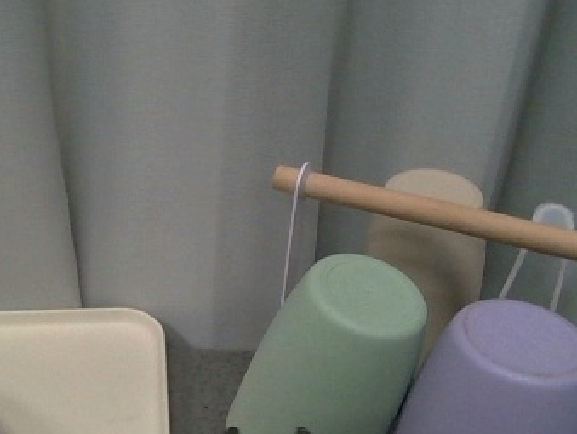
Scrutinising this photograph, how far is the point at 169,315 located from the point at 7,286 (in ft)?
0.40

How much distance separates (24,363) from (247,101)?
23.9cm

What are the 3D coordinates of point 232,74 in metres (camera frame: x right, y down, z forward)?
(-0.033, -0.081, 0.397)

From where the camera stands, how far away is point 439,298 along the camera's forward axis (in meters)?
0.38

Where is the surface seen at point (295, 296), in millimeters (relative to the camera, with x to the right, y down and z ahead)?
(3, 35, 293)

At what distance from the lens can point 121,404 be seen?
42.9 cm

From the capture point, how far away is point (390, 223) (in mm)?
376

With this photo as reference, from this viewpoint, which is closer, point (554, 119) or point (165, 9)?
point (165, 9)

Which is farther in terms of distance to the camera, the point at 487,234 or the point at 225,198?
the point at 225,198

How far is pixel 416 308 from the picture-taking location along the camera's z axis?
0.29m

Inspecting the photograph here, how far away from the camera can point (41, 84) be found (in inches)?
15.63

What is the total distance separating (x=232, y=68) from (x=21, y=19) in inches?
4.78

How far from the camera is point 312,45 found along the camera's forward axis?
41.5 centimetres

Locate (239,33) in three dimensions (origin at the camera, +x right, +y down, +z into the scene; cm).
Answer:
(-2.8, -10.1, 38.7)

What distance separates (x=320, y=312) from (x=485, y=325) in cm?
6.3

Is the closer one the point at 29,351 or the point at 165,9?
the point at 165,9

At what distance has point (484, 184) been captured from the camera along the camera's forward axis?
45.9 cm

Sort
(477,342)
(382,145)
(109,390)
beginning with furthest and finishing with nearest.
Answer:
(382,145), (109,390), (477,342)

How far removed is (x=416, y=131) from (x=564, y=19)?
4.68 inches

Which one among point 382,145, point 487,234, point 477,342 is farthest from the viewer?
point 382,145

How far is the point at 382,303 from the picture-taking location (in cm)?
28.5

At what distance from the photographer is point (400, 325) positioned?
277 millimetres

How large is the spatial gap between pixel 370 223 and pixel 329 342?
125 mm
